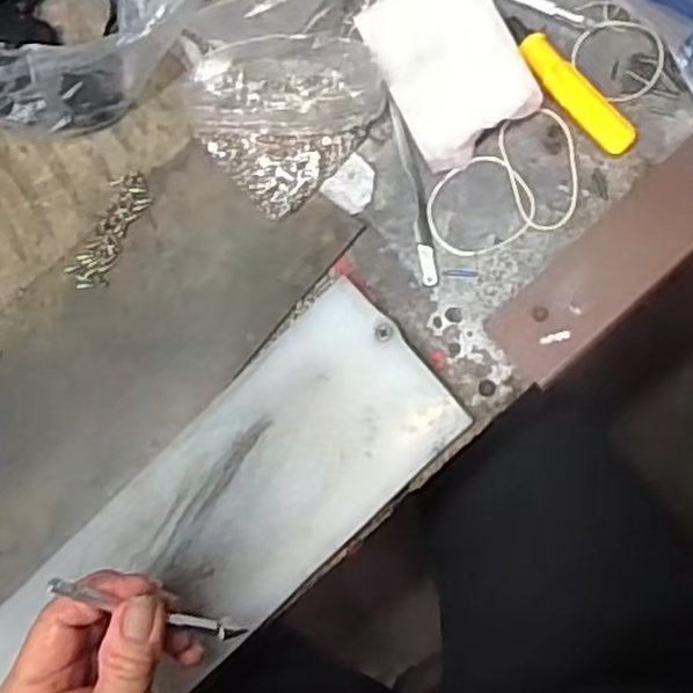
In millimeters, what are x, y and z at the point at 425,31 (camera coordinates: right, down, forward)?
(37, -146, 384)

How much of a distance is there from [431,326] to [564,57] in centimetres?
14.3

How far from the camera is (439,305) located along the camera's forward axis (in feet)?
1.294

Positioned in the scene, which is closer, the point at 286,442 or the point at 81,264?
the point at 286,442

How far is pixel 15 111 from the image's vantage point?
1.410 feet

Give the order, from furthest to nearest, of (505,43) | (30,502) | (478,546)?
(478,546) → (30,502) → (505,43)

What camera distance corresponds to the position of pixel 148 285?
1.400 feet

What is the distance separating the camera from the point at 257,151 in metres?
0.412

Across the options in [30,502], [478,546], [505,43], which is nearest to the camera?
[505,43]

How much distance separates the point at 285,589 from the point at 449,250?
0.176 meters

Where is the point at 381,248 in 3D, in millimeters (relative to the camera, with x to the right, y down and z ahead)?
(17, -48, 404)

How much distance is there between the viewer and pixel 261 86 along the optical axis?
16.21 inches

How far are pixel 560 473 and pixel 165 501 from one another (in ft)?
0.754

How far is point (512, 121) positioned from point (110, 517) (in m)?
0.272

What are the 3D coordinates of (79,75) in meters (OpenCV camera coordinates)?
(-0.131, -0.132, 0.407)

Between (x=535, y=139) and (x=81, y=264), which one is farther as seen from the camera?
(x=81, y=264)

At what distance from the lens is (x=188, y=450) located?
0.404 meters

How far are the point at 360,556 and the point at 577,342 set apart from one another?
0.658 metres

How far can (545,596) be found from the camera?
1.544 ft

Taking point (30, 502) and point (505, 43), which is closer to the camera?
point (505, 43)

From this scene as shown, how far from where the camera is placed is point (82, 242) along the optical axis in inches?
17.24

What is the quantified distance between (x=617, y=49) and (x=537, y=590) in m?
0.292

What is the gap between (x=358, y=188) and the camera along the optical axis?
0.410m
